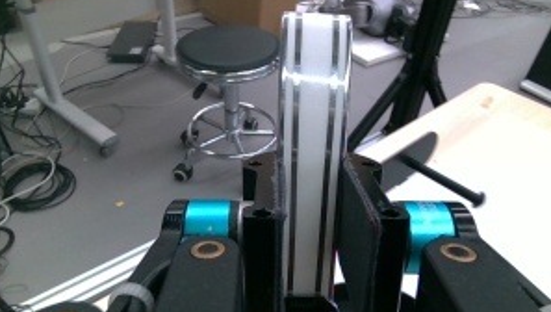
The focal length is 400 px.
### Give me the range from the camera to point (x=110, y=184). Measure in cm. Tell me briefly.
Along the camera's viewing axis, point (x=110, y=184) is 136.1 centimeters out.

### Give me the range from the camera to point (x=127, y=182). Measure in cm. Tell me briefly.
Along the camera's viewing axis, point (x=127, y=182) is 137.2 centimeters out.

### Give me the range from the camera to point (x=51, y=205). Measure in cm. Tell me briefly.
Along the camera's viewing axis, point (x=51, y=205) is 127.0 centimeters out.

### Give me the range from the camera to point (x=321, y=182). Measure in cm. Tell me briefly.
Along the camera's viewing axis, point (x=321, y=182) is 9.3 centimeters out.

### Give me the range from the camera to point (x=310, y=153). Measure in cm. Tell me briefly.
Along the camera's viewing axis, point (x=310, y=153) is 9.1 centimeters out.

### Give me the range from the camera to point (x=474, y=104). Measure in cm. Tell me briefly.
Along the camera's viewing axis, point (x=474, y=104) is 66.7 centimeters out.

